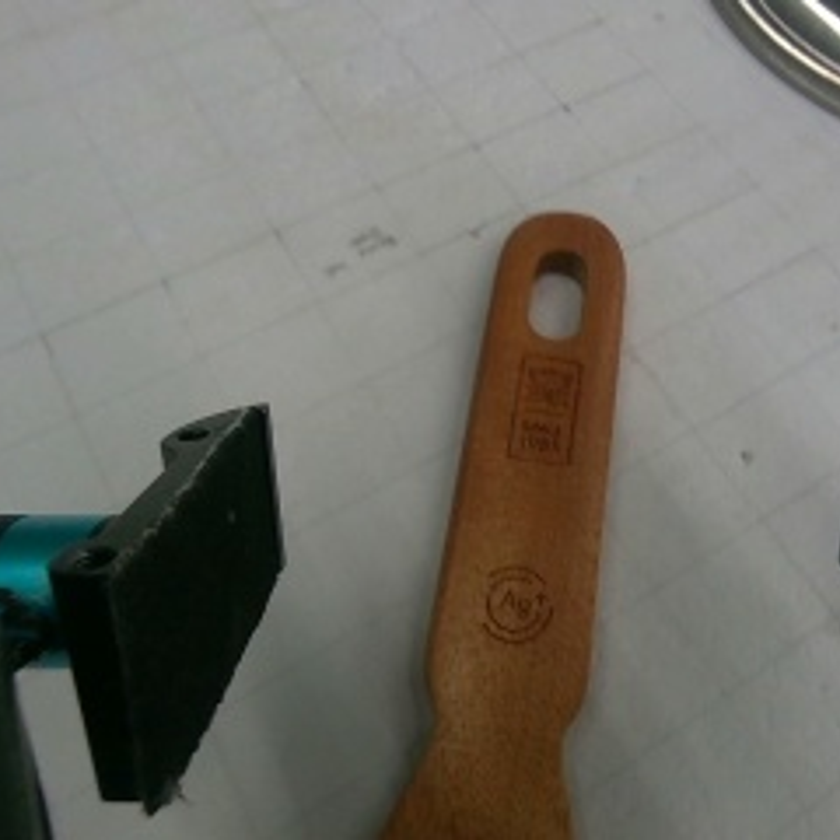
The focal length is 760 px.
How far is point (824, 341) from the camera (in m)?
0.148
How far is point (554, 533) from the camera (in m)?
0.123
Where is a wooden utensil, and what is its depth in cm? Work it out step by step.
Pixel: (537, 474)
Opposite edges: (448, 523), (598, 539)
Size in the image = sqrt((598 - 448)^2 + (539 - 523)^2) = 151 px
Real size: about 2.4 cm
Distance = focal length * real size / size in the image = 760 * 2.4 / 151 = 12.1 cm
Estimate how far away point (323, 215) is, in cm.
15.6
